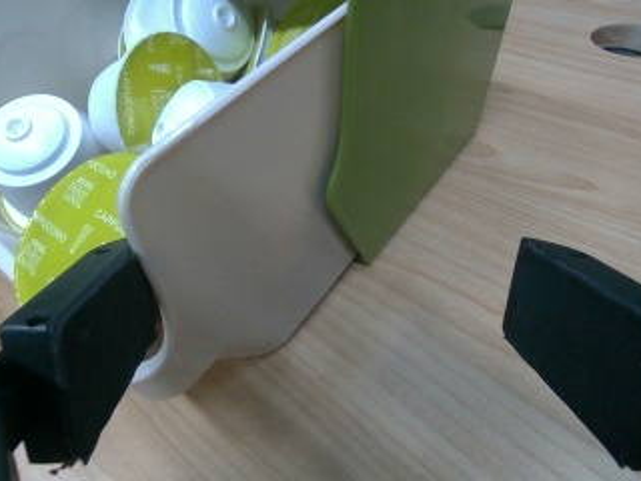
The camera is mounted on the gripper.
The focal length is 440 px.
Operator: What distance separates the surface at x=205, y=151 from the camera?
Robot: Approximately 83 mm
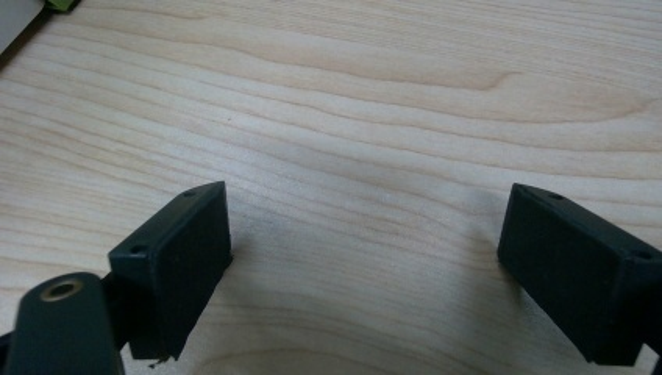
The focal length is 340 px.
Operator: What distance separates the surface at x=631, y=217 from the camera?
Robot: Approximately 105 mm
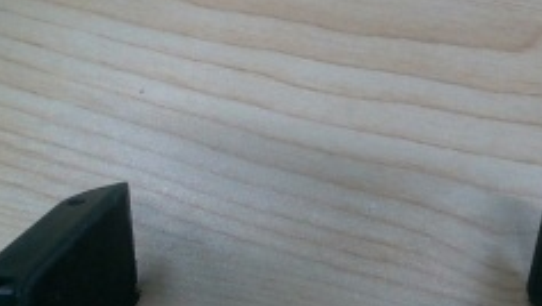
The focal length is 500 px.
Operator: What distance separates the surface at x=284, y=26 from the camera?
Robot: Approximately 138 mm
